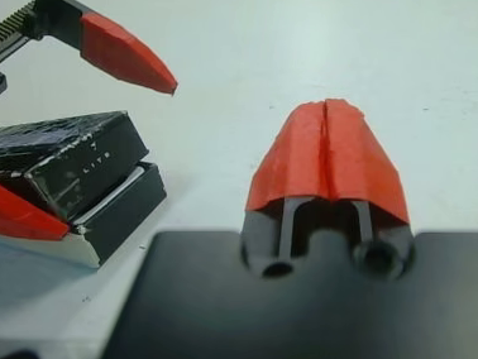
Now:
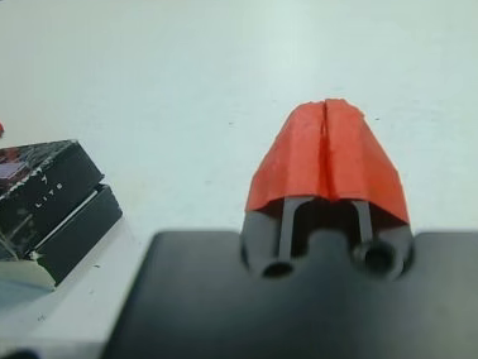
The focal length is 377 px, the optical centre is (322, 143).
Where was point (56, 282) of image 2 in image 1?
[100, 261]
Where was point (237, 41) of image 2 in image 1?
[272, 24]
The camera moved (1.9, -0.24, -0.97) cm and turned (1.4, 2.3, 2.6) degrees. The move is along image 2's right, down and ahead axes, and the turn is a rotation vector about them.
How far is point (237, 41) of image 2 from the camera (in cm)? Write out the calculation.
Same point in image 1: (272, 24)
Lens distortion: small
Corrected for the turn = (272, 24) rotated by (-1.4, -2.3, -2.6) degrees = (252, 36)
Shift in x = 252 - 237 = 15 px
Pixels from centre = 252 - 322 = -70 px
Depth = (focal length * move right - pixels from centre * move ahead) / shift = (377 * 1.9 - (-70) * (-0.97)) / 15 = (716.3 - 67.9) / 15 = 648.4 / 15 = 43.2 cm
